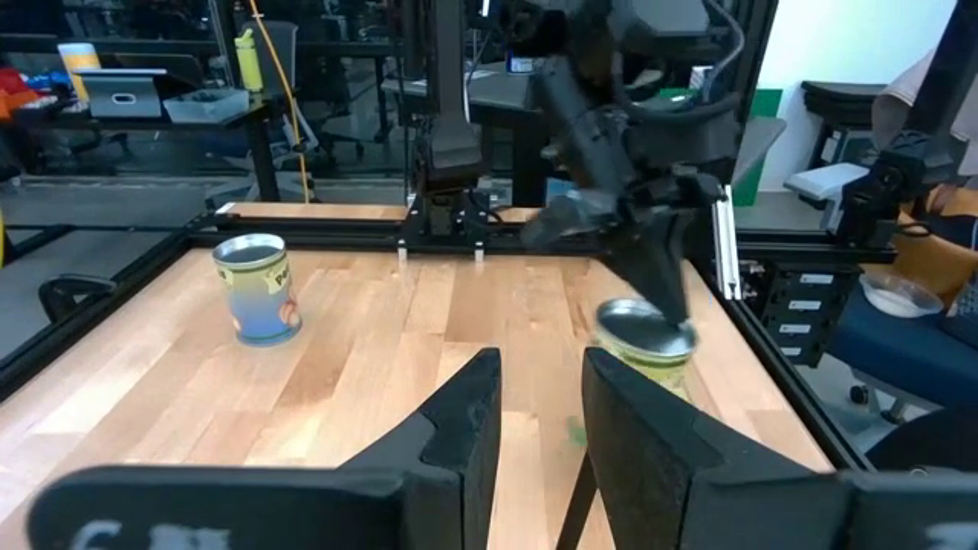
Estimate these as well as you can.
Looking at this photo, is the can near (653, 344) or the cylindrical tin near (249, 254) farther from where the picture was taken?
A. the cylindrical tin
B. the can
A
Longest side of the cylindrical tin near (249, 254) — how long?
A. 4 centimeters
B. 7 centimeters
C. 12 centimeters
C
